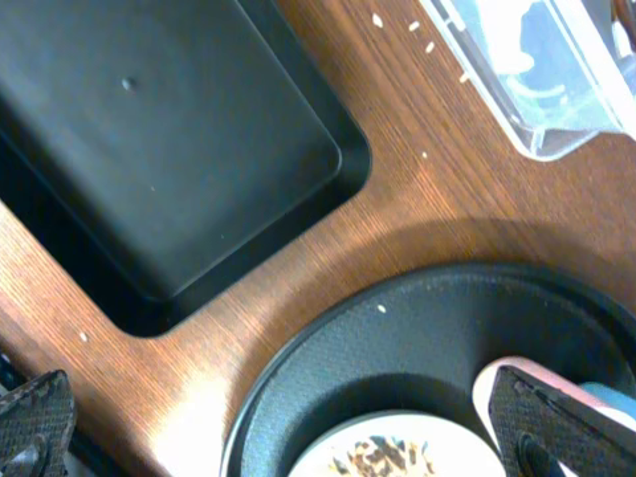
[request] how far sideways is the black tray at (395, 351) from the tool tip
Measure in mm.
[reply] Close to 82 millimetres to the right.
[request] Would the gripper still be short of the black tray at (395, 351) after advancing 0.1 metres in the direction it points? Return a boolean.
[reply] true
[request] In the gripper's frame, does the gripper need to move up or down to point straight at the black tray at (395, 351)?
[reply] It's down in the gripper's frame.
